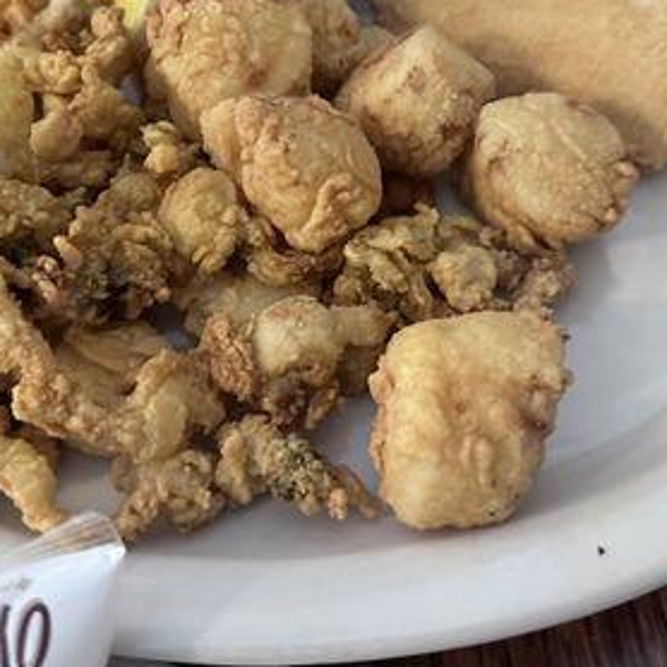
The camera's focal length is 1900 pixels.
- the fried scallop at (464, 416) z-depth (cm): 40.6
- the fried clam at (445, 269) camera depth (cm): 44.7
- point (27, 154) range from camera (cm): 45.5
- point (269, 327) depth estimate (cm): 43.0
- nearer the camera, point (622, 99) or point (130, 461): point (130, 461)
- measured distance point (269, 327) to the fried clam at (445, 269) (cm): 4.6
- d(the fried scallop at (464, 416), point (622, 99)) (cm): 12.1
